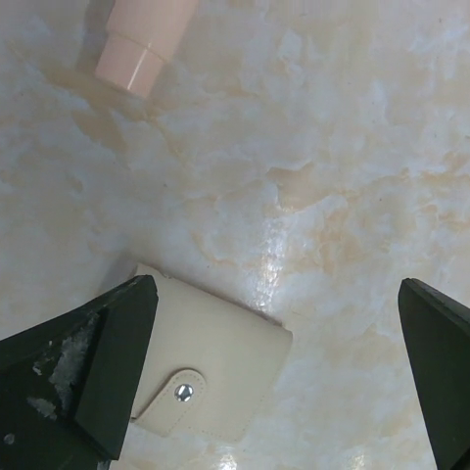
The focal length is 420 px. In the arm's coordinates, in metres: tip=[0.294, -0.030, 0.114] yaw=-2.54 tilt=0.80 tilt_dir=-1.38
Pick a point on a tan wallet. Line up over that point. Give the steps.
Tan wallet: pixel (216, 352)
Going straight down, the gripper lands at: (206, 243)
Gap right in the image: about 0.001 m
Gap up in the image: about -0.060 m
Image right, in the arm's axes = (cos(yaw), sin(yaw)) = (cos(-2.54), sin(-2.54)) = (-0.824, -0.566)
Image up, in the arm's axes = (-sin(yaw), cos(yaw)) = (0.566, -0.824)
Move = gap right * image right + gap up * image up = 0.001 * (-0.824, -0.566) + (-0.060) * (0.566, -0.824) = (-0.035, 0.049) m
Goal = tip + move = (0.294, -0.030) + (-0.035, 0.049) = (0.259, 0.019) m
Distance to move = sqrt((-0.035)^2 + 0.049^2) = 0.060 m
Lined up before moving (within 0.02 m)? 0.060 >= 0.02, so no
